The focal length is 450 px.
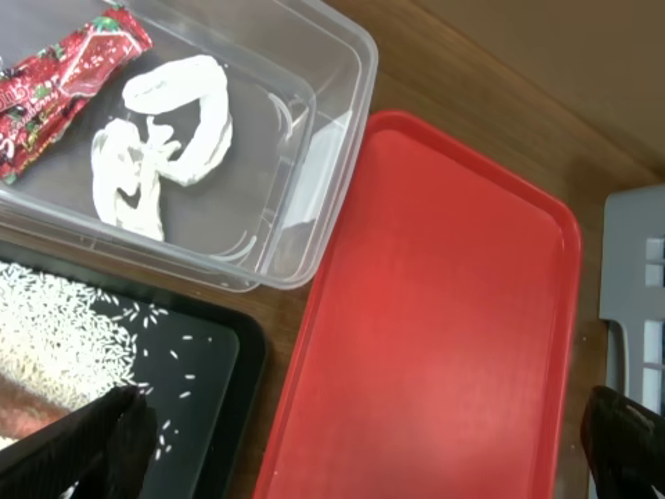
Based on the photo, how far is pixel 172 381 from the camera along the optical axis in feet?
1.04

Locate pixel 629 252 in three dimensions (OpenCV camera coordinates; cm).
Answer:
(34.6, 0.4, 49.5)

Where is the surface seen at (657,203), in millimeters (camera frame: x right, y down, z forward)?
(371, -53, 482)

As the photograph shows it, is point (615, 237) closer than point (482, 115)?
No

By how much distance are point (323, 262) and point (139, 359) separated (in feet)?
0.49

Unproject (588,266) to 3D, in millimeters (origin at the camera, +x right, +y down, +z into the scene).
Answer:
(304, 21, 510)

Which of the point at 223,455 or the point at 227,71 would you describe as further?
the point at 227,71

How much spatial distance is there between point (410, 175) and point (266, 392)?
0.757 feet

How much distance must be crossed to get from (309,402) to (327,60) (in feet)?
0.85

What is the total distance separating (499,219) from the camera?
46.0 cm

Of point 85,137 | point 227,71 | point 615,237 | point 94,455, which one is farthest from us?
point 615,237

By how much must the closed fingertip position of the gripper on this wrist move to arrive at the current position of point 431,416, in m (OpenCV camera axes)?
(0.082, 0.115, 0.300)

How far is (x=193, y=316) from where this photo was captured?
329mm

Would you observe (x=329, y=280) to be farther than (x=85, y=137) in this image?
Yes

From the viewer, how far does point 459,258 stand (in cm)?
43.2

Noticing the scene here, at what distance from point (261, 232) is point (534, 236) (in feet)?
0.99

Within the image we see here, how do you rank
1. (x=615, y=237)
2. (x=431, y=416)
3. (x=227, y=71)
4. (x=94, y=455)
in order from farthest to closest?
(x=615, y=237) → (x=431, y=416) → (x=227, y=71) → (x=94, y=455)

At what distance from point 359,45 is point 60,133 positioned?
0.660ft

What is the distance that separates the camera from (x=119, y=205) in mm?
306

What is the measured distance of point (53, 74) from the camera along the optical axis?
0.30 metres

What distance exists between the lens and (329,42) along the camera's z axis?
12.26 inches

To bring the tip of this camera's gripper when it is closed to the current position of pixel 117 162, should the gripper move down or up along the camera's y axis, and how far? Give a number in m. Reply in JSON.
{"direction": "up", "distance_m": 0.090}

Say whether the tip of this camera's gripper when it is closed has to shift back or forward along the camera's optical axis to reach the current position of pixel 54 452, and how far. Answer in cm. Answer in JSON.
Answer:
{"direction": "back", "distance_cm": 2.4}

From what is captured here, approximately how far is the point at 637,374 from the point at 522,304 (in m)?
0.15

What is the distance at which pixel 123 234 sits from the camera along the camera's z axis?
0.900 feet

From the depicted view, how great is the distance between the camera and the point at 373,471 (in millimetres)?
366

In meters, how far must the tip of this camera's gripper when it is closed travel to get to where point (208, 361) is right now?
0.26
